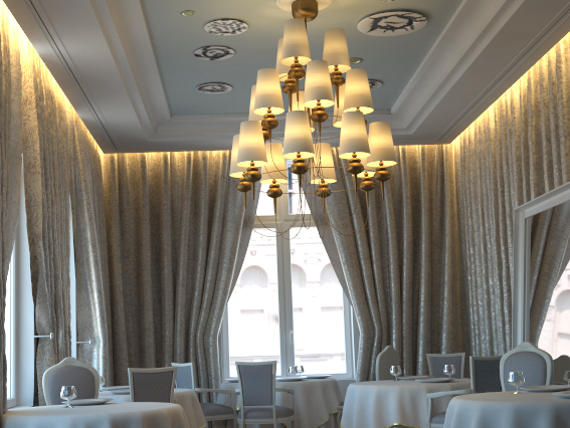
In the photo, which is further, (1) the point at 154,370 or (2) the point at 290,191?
(2) the point at 290,191

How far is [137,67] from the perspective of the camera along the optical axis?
941cm

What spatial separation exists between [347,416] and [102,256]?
4.07 meters

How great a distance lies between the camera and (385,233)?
12784mm

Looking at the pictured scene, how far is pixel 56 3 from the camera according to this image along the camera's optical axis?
7.15 metres

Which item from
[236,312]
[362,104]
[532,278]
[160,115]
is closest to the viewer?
[362,104]

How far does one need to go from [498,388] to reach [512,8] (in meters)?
3.53

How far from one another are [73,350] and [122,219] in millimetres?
2310

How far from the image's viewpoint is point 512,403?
611 centimetres

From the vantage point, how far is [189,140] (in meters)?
12.0

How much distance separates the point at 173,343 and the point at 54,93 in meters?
4.19

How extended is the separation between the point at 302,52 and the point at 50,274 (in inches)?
134

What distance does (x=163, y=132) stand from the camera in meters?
11.9

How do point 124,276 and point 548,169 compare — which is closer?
point 548,169

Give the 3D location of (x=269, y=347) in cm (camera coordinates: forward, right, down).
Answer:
(1913, -33, 287)

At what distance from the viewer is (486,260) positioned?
459 inches

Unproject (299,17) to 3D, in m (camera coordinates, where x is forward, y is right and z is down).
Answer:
(7.91, 0.12, -1.73)

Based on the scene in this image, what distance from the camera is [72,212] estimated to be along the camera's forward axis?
35.2 ft

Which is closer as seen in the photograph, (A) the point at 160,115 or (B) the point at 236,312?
(A) the point at 160,115

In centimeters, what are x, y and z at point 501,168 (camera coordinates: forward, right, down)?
(1091, 261, -55)

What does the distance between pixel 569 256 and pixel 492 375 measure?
137cm

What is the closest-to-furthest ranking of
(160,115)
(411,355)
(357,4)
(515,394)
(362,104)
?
(515,394) → (362,104) → (357,4) → (160,115) → (411,355)

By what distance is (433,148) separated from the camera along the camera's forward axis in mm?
13093
